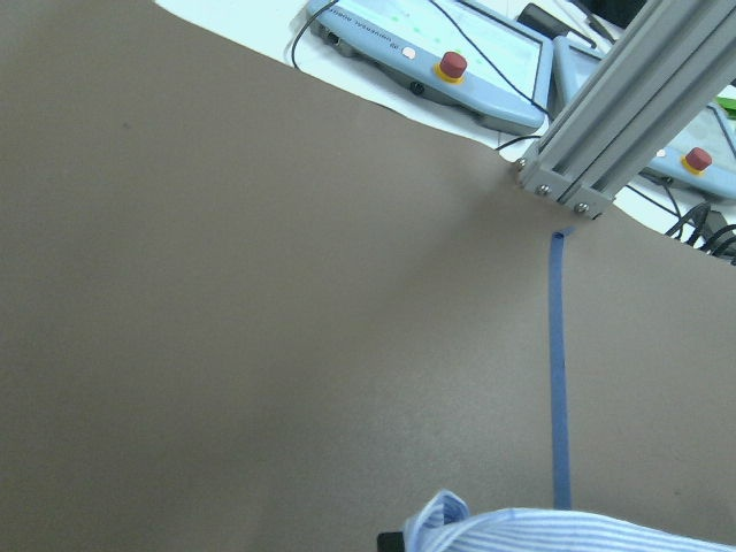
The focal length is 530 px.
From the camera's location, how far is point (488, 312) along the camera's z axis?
0.31 m

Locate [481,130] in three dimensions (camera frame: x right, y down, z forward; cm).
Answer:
(13.0, -17.2, 61.9)

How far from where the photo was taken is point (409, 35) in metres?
0.62

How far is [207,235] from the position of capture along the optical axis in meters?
0.28

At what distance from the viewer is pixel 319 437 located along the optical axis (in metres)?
0.23

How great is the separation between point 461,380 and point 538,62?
0.57 m

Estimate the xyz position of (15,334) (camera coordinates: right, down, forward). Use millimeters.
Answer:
(-143, 22, 216)

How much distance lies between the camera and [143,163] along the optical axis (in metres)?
0.29

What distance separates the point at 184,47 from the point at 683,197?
0.62 metres

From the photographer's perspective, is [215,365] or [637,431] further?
[637,431]

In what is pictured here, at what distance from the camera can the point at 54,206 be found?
0.26 metres

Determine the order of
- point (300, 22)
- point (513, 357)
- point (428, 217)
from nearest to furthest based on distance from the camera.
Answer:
point (513, 357) < point (428, 217) < point (300, 22)

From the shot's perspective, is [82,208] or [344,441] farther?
[82,208]

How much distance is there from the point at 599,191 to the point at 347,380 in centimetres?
24.1

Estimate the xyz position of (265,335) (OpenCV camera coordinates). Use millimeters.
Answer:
(-49, 27, 254)

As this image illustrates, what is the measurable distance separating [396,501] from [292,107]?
256 mm

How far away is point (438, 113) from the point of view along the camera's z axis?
2.004 ft

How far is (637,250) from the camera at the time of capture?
1.316ft

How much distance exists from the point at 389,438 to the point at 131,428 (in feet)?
0.36

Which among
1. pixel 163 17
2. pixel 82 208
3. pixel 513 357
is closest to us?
pixel 82 208

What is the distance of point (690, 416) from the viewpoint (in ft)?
1.05

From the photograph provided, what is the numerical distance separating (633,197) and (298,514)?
575 millimetres

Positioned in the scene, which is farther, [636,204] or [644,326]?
[636,204]
